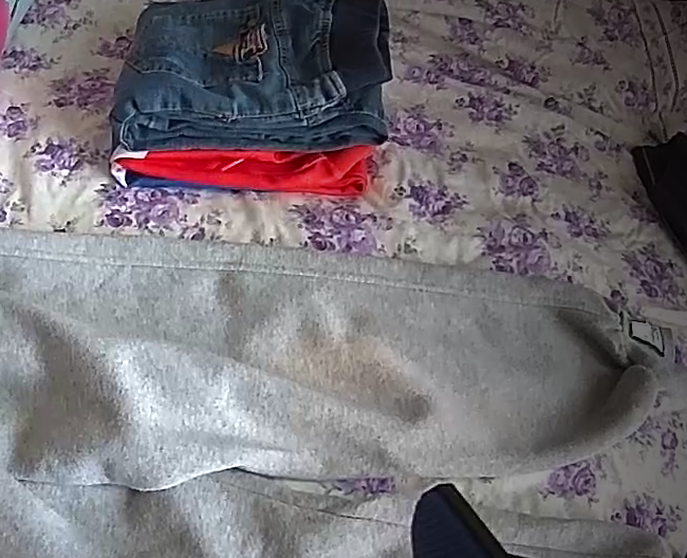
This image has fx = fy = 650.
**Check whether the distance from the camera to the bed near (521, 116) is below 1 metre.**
Yes.

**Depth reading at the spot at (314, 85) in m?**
0.480

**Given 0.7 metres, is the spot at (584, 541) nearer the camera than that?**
Yes.

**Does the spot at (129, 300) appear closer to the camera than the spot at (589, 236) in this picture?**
Yes.

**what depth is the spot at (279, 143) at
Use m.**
0.520

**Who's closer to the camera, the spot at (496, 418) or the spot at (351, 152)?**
spot at (496, 418)

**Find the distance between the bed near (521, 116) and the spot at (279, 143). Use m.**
0.290

